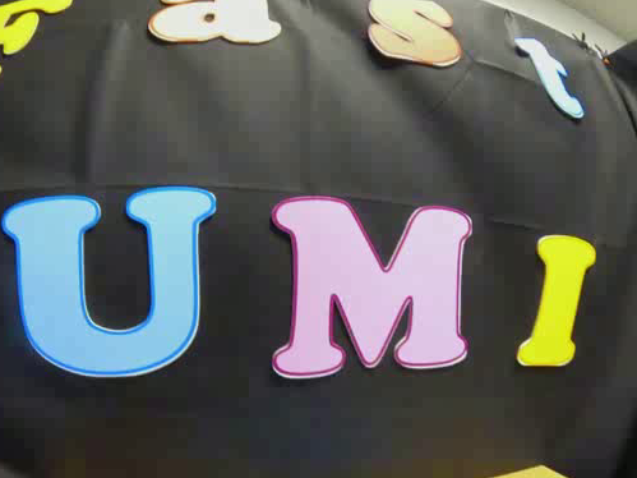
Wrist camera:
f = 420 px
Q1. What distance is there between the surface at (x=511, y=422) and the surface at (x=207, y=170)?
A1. 80.1 centimetres

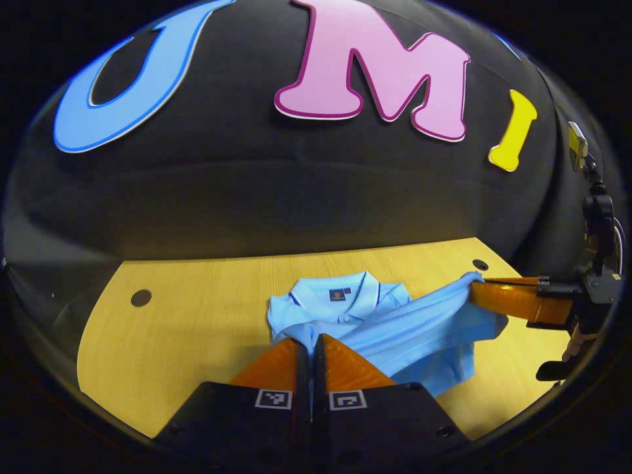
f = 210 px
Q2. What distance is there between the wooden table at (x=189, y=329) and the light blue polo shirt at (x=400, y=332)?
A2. 30.6 centimetres

